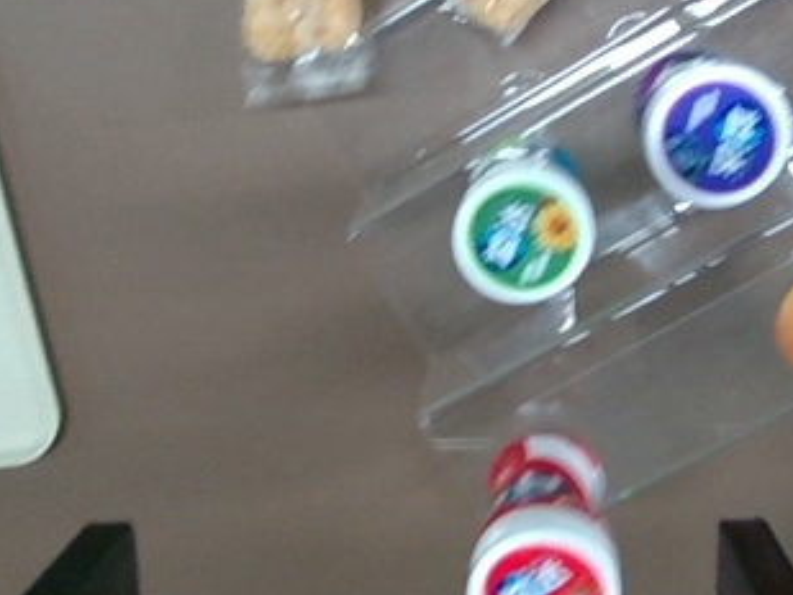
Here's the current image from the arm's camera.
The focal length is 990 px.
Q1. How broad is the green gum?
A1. 6.1 cm.

